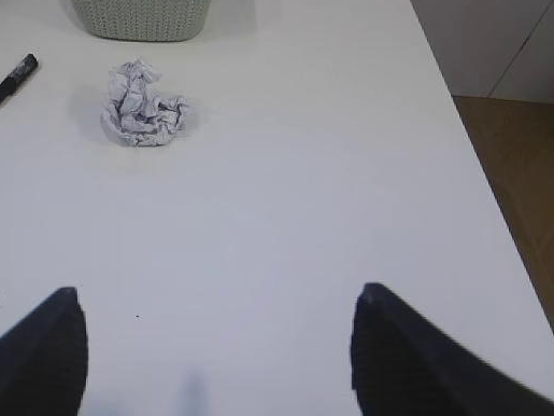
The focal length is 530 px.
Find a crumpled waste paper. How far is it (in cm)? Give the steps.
Pixel: (142, 112)
Opposite edges: (110, 80), (171, 140)
Span in the image = √((171 - 110)² + (140 - 80)²) = 86 px
Physical span ≈ 7.0 cm
Distance from the camera = focal length · physical span / span in the image = 530 · 7.0 / 86 = 43.1 cm
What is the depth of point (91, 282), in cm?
36.2
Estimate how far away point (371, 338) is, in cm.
10.6
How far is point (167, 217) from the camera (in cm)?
40.3
